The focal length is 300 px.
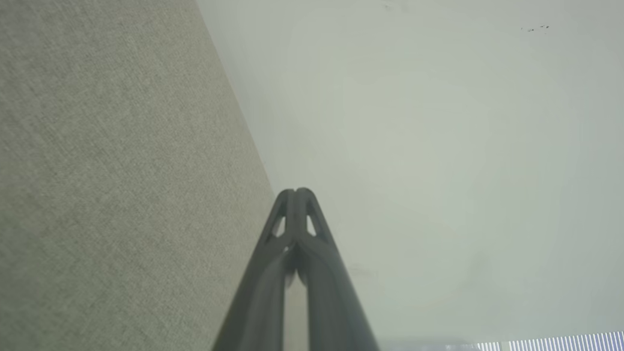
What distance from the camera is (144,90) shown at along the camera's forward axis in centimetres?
21.8

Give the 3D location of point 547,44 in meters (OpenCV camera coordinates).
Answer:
(0.417, -0.232, 0.516)

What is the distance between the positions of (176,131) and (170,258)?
0.104 meters

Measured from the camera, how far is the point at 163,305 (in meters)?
0.202

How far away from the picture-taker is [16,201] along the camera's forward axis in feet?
0.412

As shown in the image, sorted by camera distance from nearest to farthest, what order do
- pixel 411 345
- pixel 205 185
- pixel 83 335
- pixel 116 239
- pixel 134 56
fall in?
pixel 83 335 → pixel 116 239 → pixel 134 56 → pixel 205 185 → pixel 411 345

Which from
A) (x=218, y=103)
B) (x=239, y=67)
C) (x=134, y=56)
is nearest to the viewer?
(x=134, y=56)

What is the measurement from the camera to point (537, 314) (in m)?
0.883

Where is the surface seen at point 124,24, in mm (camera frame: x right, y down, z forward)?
(-137, -110, 208)

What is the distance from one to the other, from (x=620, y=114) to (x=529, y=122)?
7.04 inches

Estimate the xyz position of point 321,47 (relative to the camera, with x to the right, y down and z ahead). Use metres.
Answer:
(0.016, -0.237, 0.546)

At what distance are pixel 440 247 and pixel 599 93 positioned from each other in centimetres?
49.0

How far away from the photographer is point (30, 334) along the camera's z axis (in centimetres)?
12.3

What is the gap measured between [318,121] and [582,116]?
0.537 meters

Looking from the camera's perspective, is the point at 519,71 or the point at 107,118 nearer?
the point at 107,118

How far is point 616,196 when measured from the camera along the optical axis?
0.679 meters

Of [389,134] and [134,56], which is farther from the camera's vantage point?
[389,134]

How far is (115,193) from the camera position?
177mm

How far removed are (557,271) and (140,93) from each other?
3.419ft

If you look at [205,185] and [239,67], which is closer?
[205,185]

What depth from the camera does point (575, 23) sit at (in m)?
0.492

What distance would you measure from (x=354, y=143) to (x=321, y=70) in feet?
0.581

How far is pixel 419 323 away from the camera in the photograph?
3.431 ft
